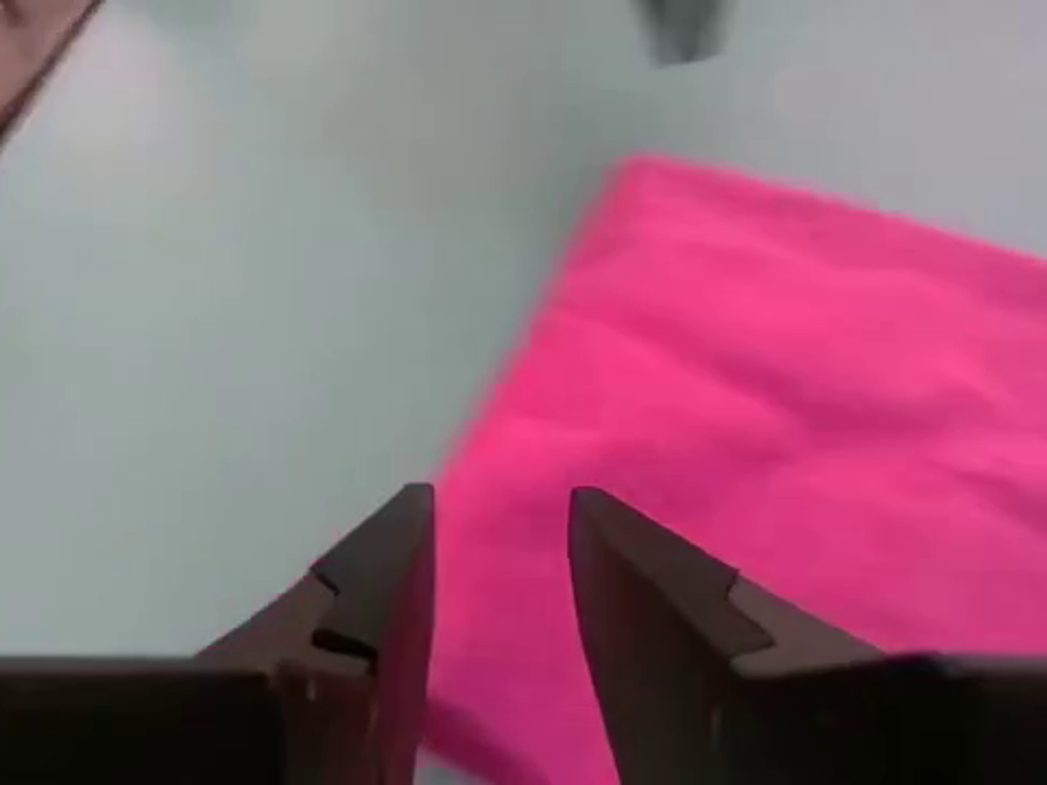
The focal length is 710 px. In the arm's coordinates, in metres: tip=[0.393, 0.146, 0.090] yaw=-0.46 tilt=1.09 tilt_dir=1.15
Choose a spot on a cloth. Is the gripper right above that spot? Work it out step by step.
Cloth: pixel (825, 378)
Where the gripper would land: (499, 707)
Offset right in the image ≈ 0.106 m
Offset up in the image ≈ 0.090 m
Image right, in the arm's axes = (cos(yaw), sin(yaw)) = (cos(-0.46), sin(-0.46)) = (0.896, -0.444)
Image up, in the arm's axes = (-sin(yaw), cos(yaw)) = (0.444, 0.896)
Move = offset right * image right + offset up * image up = 0.106 * (0.896, -0.444) + 0.090 * (0.444, 0.896) = (0.135, 0.034) m
Target = tip + move = (0.393, 0.146) + (0.135, 0.034) = (0.528, 0.180) m
Distance to move = sqrt(0.135^2 + 0.034^2) = 0.139 m
Lined up (within 0.02 m)? 0.139 >= 0.02, so no
